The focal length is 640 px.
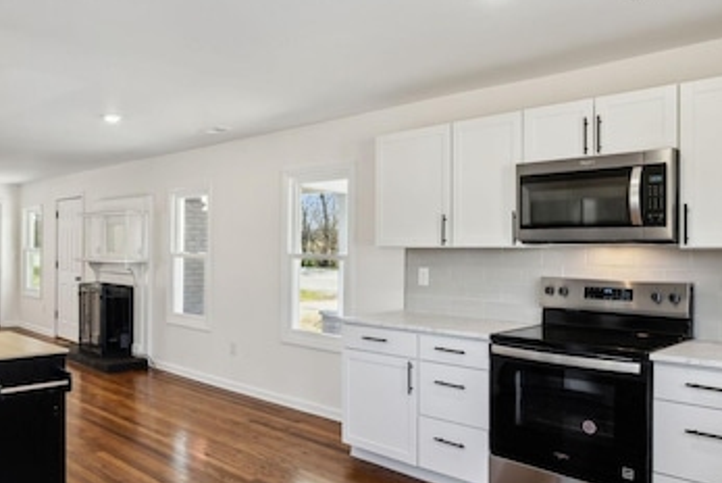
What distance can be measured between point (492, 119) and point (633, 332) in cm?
133

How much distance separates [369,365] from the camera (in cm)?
386

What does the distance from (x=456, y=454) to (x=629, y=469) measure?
90 centimetres

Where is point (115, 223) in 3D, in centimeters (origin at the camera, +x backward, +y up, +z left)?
(-724, 20, 288)

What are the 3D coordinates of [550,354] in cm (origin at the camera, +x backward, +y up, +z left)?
(-307, -53, -87)

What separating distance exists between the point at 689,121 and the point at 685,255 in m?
0.67

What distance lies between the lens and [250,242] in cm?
567

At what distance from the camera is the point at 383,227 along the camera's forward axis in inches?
163

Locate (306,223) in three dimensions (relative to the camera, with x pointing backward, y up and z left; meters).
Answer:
(-5.27, 0.14, 0.46)

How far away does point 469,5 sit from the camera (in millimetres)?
2722

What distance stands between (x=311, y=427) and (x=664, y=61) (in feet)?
10.6

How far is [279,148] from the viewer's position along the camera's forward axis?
5.40 metres

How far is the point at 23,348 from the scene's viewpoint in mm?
2931

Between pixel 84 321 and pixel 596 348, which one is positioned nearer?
pixel 596 348

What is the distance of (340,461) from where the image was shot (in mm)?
3979

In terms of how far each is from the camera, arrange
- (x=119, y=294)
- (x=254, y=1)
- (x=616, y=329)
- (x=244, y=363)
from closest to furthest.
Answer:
1. (x=254, y=1)
2. (x=616, y=329)
3. (x=244, y=363)
4. (x=119, y=294)

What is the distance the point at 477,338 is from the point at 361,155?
1.94 metres

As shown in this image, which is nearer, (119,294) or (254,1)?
(254,1)

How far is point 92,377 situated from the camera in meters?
6.22

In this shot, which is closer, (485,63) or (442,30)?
(442,30)

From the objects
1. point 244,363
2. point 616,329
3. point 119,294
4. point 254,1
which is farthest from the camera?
point 119,294

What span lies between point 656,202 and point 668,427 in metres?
0.99

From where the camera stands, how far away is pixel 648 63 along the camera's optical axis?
137 inches
